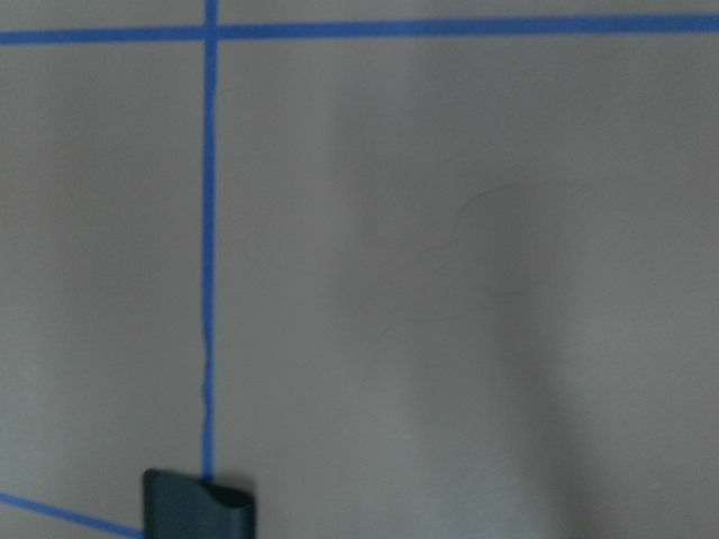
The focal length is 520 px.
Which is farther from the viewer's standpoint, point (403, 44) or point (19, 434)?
point (19, 434)

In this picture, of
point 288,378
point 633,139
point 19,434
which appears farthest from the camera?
point 19,434

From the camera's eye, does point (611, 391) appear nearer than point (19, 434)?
Yes

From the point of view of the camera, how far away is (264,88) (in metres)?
0.354

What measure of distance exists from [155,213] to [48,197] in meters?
0.098

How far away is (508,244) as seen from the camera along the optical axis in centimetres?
32.6

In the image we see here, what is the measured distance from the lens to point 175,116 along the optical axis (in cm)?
37.3

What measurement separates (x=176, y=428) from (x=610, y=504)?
1.026 ft

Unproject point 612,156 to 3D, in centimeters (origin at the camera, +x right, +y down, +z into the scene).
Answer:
(14.9, -6.5, 30.5)

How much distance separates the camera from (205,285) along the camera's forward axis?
1.259 ft

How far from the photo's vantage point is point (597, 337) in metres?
0.319

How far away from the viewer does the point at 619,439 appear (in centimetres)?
32.3

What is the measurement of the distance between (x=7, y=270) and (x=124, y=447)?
0.177 metres

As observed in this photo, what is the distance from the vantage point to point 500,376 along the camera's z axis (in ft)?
1.105

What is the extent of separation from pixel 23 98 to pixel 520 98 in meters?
0.375

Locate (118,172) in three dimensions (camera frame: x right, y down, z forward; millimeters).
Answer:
(-182, -72, 391)

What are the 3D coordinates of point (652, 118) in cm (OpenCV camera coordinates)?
(16.8, -8.6, 29.7)

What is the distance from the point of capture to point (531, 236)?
32.2 cm

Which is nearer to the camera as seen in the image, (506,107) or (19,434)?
(506,107)

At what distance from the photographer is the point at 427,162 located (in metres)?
0.332

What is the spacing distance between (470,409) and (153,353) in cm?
24.2

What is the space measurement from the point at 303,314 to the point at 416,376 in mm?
89

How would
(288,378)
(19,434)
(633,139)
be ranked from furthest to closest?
(19,434) → (288,378) → (633,139)
